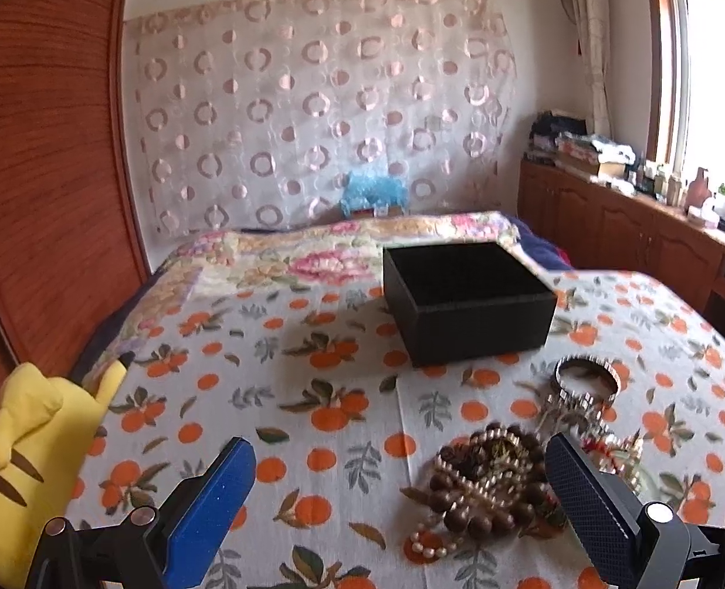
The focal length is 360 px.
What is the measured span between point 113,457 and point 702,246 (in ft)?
5.298

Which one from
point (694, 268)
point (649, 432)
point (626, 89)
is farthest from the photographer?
point (626, 89)

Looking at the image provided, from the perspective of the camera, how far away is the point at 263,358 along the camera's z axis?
310 mm

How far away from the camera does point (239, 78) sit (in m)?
1.694

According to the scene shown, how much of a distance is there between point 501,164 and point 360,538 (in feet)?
7.621

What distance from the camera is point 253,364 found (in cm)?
30.4

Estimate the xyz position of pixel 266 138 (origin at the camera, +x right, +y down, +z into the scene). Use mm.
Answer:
(-560, -896, 1886)

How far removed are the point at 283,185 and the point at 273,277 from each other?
107.8 centimetres

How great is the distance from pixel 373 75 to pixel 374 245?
3.869 ft

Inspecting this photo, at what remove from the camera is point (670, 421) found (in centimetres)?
20.1

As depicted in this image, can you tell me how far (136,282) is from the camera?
3.699 ft

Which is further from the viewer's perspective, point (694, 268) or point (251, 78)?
point (251, 78)

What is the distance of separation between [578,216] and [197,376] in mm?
1924

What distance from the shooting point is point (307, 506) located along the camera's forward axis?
0.184 meters

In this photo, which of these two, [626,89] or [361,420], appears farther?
[626,89]

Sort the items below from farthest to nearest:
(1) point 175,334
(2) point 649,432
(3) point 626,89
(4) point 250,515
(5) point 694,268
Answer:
(3) point 626,89 > (5) point 694,268 > (1) point 175,334 > (2) point 649,432 > (4) point 250,515

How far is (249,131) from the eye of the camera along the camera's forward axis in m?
1.848

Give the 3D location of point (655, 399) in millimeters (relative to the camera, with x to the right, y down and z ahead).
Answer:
(250, 84, 224)

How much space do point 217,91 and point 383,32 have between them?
977 millimetres

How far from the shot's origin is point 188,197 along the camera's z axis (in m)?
1.959

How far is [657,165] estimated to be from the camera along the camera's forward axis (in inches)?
52.95

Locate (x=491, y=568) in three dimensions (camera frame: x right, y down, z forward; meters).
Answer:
(0.064, 0.142, 0.139)
